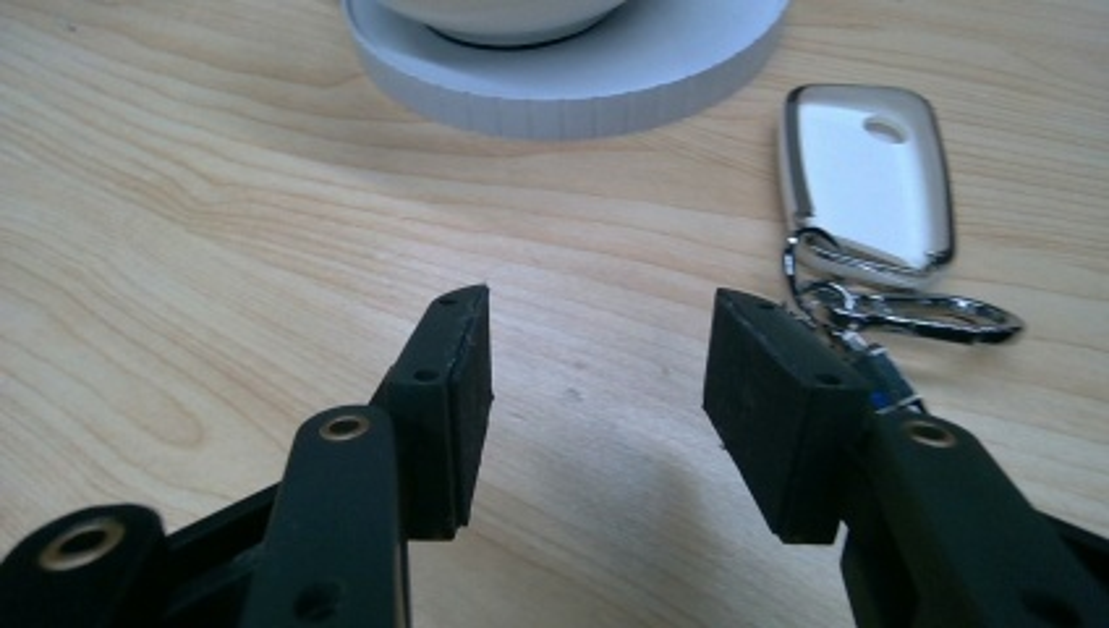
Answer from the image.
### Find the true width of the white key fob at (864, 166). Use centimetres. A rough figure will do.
about 4 centimetres

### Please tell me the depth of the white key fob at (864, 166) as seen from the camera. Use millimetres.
about 155 millimetres

